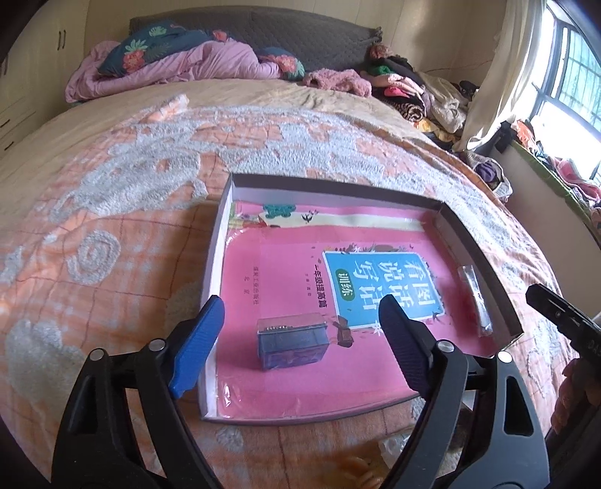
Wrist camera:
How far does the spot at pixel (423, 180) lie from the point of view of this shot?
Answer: 432 millimeters
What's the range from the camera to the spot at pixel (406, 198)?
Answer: 289 millimeters
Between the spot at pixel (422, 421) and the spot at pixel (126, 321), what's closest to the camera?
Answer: the spot at pixel (422, 421)
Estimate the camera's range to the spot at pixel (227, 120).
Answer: 460 millimeters
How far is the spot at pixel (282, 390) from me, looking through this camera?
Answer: 131 millimeters
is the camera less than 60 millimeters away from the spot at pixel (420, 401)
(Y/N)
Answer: N
